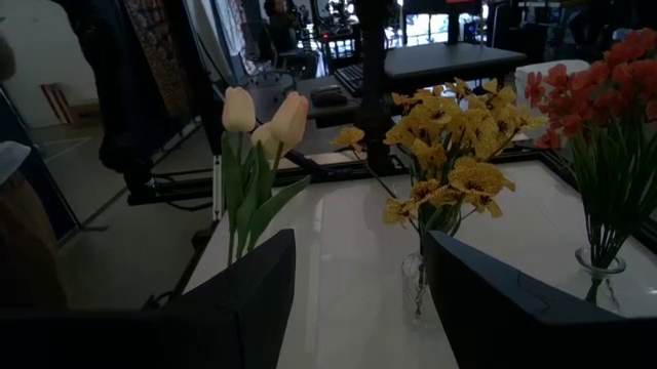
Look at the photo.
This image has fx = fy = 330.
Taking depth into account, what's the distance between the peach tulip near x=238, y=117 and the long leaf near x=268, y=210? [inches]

3.8 in.

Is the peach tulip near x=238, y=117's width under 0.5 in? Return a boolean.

False

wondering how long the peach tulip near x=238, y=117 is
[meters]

0.045 m.

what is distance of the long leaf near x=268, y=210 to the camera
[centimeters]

31.8 cm.

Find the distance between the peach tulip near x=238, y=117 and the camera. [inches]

12.6 in.

